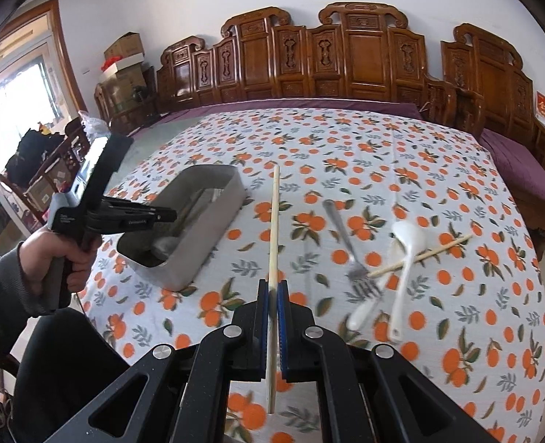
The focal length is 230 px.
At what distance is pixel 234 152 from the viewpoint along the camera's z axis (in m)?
0.515

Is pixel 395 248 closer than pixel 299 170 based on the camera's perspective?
Yes

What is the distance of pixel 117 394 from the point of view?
0.131 ft

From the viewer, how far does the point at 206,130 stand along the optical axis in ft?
2.315

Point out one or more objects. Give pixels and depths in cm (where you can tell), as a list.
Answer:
- fork [357, 271]: 24.3 cm
- pale chopstick [274, 219]

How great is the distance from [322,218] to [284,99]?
121.6 cm

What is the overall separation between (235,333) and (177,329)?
195 millimetres

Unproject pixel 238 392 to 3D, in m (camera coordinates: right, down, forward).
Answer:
(-0.032, 0.160, 0.166)

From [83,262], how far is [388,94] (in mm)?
1417

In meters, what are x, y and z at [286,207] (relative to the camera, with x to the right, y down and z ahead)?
(0.022, -0.022, 0.344)

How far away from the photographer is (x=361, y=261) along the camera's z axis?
251 millimetres

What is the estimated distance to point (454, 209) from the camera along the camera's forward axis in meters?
0.279

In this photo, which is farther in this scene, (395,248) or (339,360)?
(395,248)

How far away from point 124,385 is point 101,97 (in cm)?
234.8

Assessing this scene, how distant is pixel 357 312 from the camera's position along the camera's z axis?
208mm

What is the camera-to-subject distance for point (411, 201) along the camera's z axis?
12.08 inches

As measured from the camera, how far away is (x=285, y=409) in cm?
14.9

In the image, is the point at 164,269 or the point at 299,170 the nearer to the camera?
the point at 164,269
